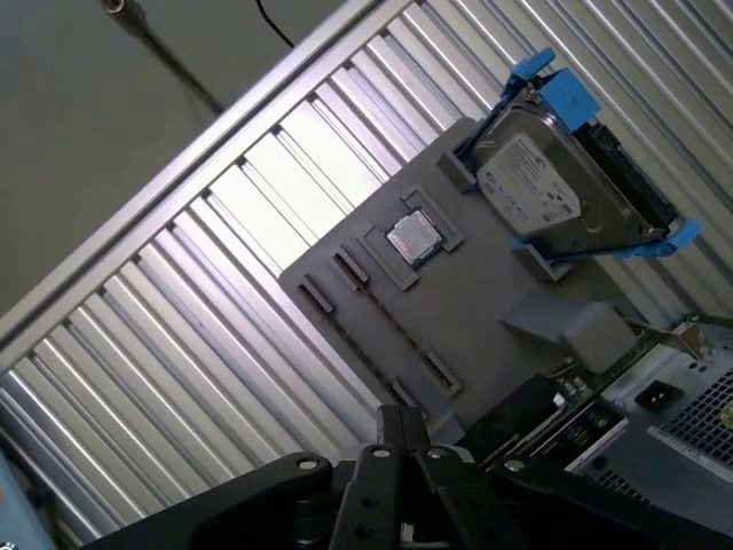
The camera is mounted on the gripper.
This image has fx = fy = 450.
What's the z-distance of the point at (690, 139) from the camera, in meters? Just the number.
0.369
Pick the farther one: the point at (277, 411) or the point at (227, 78).
point at (227, 78)
In this picture, how far from the camera is the point at (535, 130), in meters? Just the number.
0.233
Compare the point at (93, 128) with the point at (309, 155): which one is closer to the camera?
point at (309, 155)
what's the real distance the point at (93, 128) to the point at (690, 139)
Give it in meters. Just the number.
1.013
